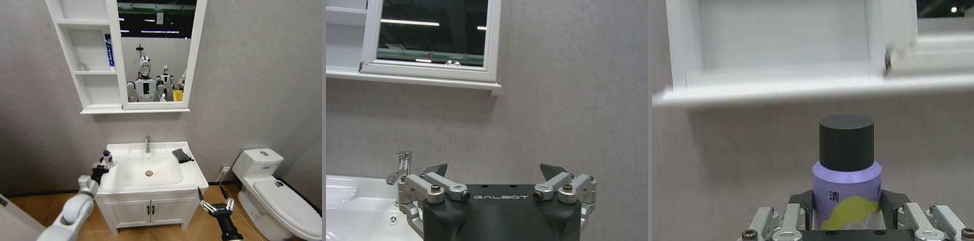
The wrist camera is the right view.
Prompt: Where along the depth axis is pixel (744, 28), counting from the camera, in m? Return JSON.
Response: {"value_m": 0.514}

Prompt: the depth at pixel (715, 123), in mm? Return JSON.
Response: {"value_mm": 520}

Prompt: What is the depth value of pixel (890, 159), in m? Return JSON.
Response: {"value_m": 0.532}

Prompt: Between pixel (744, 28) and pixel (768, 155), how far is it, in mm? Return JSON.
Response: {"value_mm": 201}

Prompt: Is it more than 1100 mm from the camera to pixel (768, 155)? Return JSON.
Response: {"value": false}

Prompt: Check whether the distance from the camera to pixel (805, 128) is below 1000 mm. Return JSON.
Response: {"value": true}

